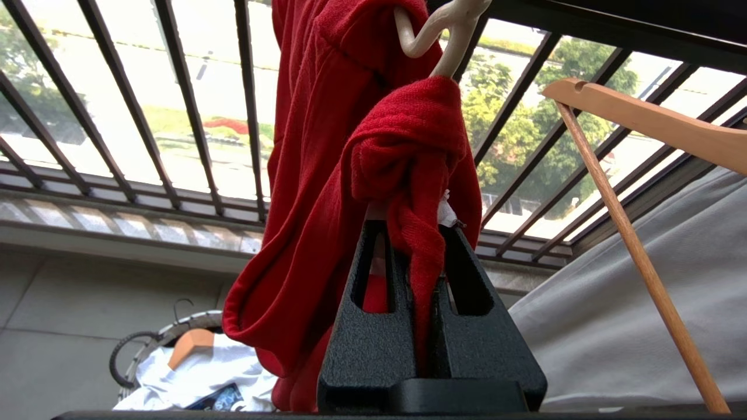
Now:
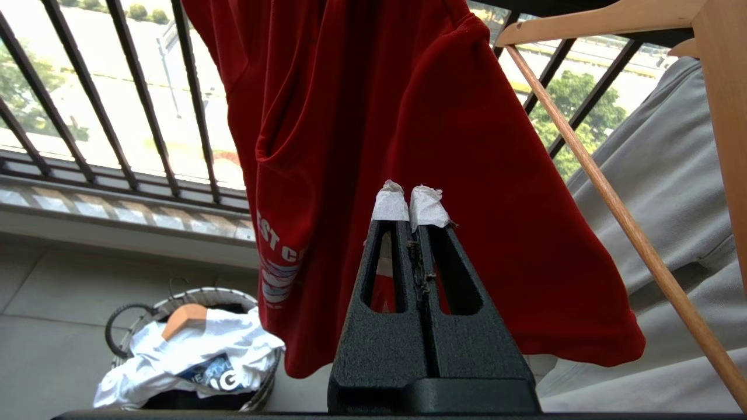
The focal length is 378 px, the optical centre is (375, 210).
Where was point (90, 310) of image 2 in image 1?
[94, 322]
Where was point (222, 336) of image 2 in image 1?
[230, 363]
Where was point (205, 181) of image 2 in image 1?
[205, 189]
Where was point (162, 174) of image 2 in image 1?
[158, 182]
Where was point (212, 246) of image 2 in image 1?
[216, 257]
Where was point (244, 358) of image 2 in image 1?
[254, 387]
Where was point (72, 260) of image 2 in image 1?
[72, 269]
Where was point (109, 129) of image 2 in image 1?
[100, 144]
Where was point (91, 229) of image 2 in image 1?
[90, 241]
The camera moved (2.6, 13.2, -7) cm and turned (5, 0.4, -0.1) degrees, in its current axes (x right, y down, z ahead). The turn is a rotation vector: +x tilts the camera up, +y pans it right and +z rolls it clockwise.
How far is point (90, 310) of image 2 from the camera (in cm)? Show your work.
Match in image 1: (94, 322)
Lens distortion: small
Corrected for the turn = (94, 322) rotated by (-5, -0.4, 0.1) degrees = (81, 359)
Disparity in y = 359 - 310 = 49 px
Pixels from centre = 359 - 210 = 149 px
Depth = (focal length · move down - pixels from centre · move ahead) / disparity = (378 · 13.2 - 149 · (-7)) / 49 = (4989.6 - (-1043)) / 49 = 6032.6 / 49 = 123.1 cm
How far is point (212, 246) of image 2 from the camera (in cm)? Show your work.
Match in image 1: (216, 257)
Lens distortion: small
Corrected for the turn = (216, 257) rotated by (-5, -0.4, 0.1) degrees = (210, 291)
Disparity in y = 291 - 246 = 45 px
Pixels from centre = 291 - 210 = 81 px
Depth = (focal length · move down - pixels from centre · move ahead) / disparity = (378 · 13.2 - 81 · (-7)) / 45 = (4989.6 - (-567)) / 45 = 5556.6 / 45 = 123.5 cm
